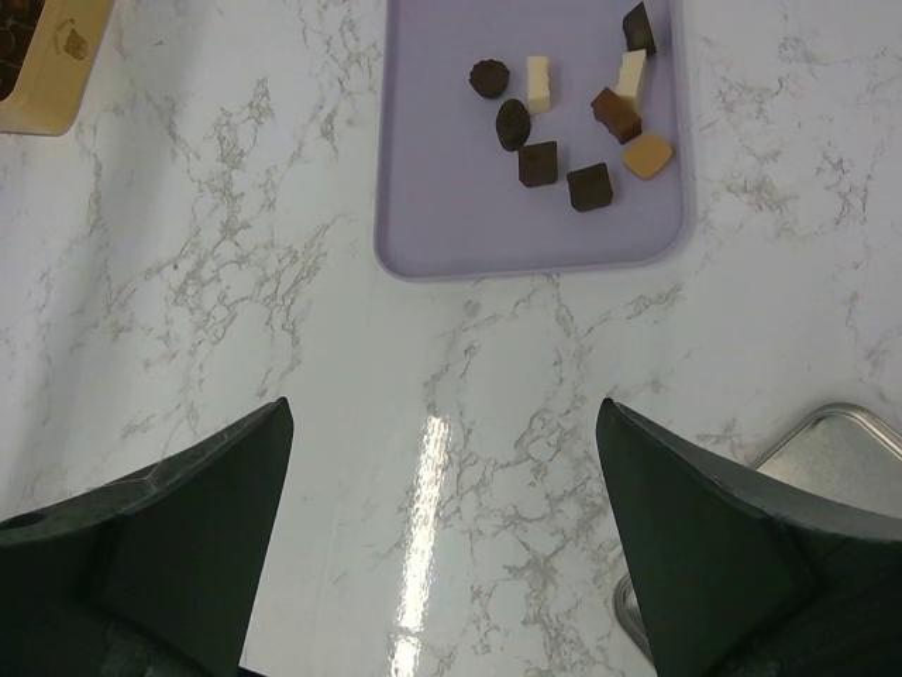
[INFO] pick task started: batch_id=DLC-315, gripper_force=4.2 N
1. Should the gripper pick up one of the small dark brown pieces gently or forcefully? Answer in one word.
Gently
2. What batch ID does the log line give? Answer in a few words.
DLC-315
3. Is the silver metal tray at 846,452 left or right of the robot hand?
right
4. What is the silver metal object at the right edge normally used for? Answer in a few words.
Holding or carrying items
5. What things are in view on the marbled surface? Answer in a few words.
Purple tray, small brown and cream pieces, metal tray, yellow container
